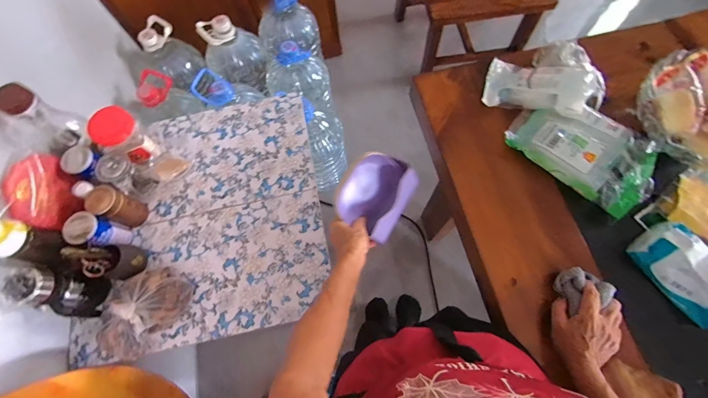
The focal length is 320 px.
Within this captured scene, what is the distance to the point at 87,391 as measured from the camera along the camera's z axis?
66.2 centimetres

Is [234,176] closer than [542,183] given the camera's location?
No

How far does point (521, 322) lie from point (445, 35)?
57.02 inches

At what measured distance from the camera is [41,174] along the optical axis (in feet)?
2.29

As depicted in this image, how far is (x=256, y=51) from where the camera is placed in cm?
120.7

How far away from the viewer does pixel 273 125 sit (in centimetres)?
86.7

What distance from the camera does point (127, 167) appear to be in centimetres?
75.8

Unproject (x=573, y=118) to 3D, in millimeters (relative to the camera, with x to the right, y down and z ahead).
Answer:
(405, -149, 598)

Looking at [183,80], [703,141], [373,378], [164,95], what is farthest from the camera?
[183,80]

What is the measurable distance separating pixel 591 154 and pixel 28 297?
3.470ft

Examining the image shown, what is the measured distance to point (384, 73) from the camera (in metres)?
1.74

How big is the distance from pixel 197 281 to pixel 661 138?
96.1cm

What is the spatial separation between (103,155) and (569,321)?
3.343ft

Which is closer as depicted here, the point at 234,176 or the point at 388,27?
the point at 234,176

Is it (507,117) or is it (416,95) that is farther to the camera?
(416,95)

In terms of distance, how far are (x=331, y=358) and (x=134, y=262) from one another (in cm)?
57.7

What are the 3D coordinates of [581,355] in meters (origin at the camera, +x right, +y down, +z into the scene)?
(0.334, 0.229, 0.477)

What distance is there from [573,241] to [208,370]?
1228 mm

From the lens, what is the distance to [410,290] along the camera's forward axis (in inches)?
51.81

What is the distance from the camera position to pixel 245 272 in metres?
0.75

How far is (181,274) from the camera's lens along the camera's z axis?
2.482 feet

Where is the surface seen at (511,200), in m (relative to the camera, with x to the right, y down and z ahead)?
(0.293, 0.003, 0.604)

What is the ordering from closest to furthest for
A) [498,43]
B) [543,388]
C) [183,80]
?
[543,388]
[183,80]
[498,43]
